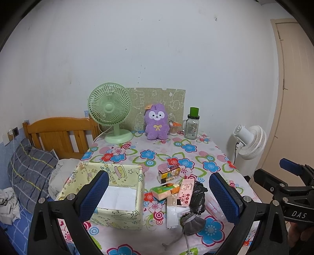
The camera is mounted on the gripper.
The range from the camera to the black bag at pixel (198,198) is 28.8 centimeters.
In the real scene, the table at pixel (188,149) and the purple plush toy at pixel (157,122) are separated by 22.8 centimeters, point to point.
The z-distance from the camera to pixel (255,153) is 64.6 centimeters.
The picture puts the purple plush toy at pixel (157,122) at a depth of 67.9 centimeters.
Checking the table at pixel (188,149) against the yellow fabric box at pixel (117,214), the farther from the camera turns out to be the table.
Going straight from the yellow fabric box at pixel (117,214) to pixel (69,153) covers 90.0 centimeters.
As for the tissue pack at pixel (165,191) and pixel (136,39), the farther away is pixel (136,39).
